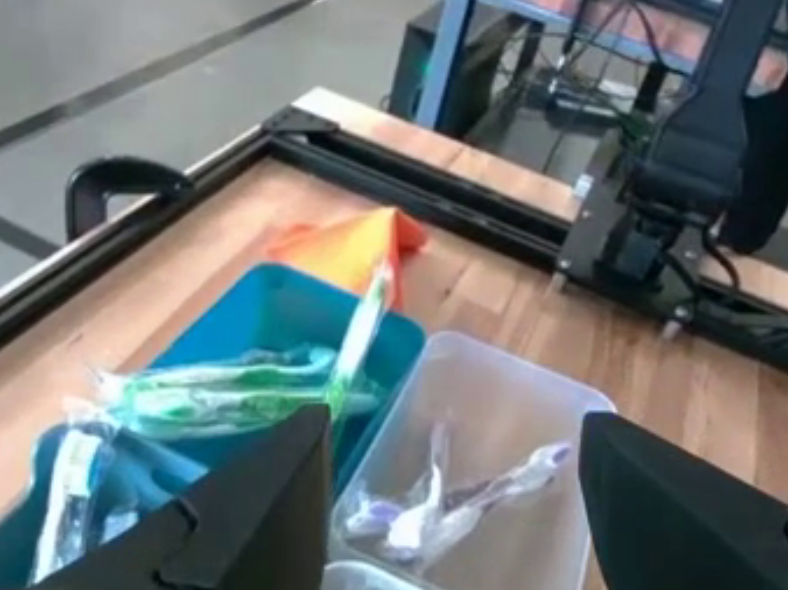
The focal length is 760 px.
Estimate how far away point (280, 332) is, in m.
0.528
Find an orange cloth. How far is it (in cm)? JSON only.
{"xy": [334, 250], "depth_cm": 55.7}
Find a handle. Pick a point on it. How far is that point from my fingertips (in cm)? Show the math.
Where the fingertips would meet: pixel (459, 455), depth ≈ 11.0 cm
Handle: pixel (113, 176), depth ≈ 60.7 cm
Ahead = object depth − fingertip depth = 60.7 − 11.0 = 49.7 cm
Right of the fingertips ≈ -23.3 cm
Down from the fingertips ≈ -13.8 cm
Distance = √(ahead² + right² + down²) = √(49.7² + (-23.3)² + (-13.8)²) = 56.6 cm
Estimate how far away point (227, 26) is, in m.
3.261
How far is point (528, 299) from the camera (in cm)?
65.9
